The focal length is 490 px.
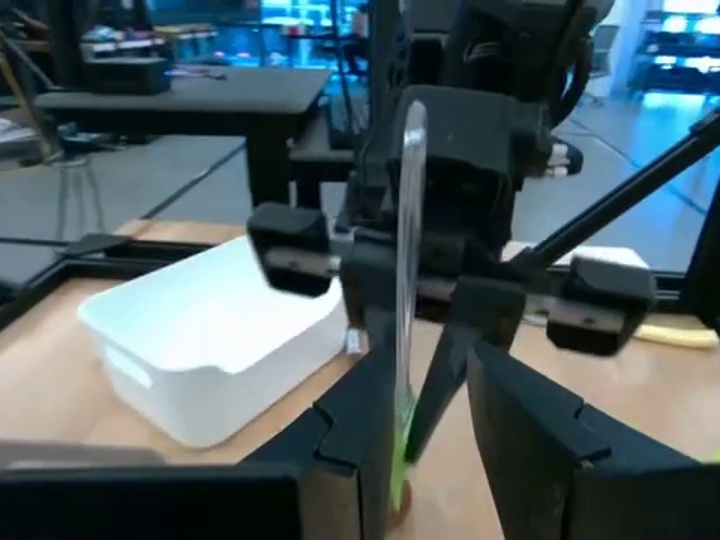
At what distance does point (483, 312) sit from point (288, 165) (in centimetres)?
71.5

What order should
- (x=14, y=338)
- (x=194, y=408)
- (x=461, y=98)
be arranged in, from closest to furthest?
(x=461, y=98), (x=194, y=408), (x=14, y=338)

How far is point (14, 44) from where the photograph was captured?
3.44 metres

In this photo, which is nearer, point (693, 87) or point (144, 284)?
point (144, 284)

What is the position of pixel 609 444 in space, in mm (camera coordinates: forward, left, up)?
(60, -32, -22)

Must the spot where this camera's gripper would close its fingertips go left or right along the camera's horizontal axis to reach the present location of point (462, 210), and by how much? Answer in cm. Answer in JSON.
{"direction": "right", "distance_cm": 3.2}

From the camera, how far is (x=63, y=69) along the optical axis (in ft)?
2.86

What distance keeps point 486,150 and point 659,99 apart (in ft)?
18.78

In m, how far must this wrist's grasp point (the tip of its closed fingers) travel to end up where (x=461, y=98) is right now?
0.12

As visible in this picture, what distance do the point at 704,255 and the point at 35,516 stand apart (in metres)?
0.61

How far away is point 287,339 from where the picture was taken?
38.3cm

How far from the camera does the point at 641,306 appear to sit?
0.640ft

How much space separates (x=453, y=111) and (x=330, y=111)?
88.0 cm

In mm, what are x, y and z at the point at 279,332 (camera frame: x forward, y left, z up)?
(489, 80, -62)

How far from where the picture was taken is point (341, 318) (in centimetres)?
44.2

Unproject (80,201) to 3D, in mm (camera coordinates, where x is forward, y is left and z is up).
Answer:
(3183, 1789, 436)

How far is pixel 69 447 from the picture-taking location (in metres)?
0.26

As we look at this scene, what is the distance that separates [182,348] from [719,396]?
481 mm

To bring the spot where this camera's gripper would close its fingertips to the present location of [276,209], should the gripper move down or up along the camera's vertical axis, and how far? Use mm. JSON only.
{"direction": "up", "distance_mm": 50}

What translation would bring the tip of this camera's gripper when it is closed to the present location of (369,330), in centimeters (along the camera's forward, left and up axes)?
(10.0, 1.1, -0.6)

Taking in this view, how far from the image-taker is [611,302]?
0.657 ft

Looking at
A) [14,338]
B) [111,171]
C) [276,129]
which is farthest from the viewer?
[111,171]

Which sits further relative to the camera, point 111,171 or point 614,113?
point 614,113

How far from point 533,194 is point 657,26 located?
259.5cm

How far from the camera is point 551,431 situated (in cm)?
6.4

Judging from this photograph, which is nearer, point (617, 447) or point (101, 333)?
point (617, 447)

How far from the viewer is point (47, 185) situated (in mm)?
3481
